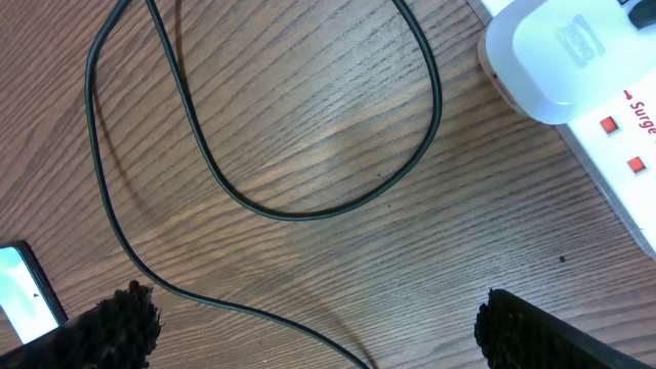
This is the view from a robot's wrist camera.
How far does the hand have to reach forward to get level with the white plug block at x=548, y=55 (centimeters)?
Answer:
5.3
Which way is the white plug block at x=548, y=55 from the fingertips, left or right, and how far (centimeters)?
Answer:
right by 7.8
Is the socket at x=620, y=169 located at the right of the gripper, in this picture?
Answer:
yep
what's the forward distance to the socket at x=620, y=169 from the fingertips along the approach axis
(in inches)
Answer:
2.7
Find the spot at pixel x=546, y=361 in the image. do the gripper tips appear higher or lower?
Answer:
higher
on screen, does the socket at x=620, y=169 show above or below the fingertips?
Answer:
above
